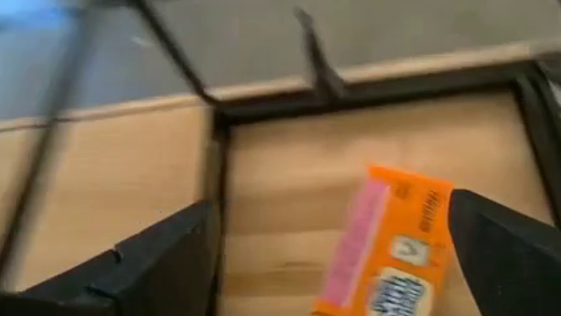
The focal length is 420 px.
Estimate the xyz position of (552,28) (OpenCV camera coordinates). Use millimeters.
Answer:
(882, -421, 1310)

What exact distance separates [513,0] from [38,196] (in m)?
1.566

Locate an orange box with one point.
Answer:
[383,259]

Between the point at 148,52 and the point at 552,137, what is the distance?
1.667 m

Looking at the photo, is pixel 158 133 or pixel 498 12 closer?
pixel 158 133

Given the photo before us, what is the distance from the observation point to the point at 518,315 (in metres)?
0.078

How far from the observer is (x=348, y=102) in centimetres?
33.9

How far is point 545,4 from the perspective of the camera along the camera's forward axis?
4.451ft

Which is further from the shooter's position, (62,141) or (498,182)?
(62,141)

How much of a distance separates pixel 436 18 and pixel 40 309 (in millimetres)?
1596

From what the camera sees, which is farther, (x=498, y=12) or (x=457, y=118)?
(x=498, y=12)

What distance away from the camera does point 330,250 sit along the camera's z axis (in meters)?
0.301

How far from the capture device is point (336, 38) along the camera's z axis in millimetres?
1525

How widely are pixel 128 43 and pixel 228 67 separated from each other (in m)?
0.505

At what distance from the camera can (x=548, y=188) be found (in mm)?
277

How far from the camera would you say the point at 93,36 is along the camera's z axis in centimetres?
187.0

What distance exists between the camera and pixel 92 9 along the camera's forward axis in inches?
77.30

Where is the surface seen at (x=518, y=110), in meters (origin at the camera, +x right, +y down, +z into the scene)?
(0.179, -0.036, 0.309)
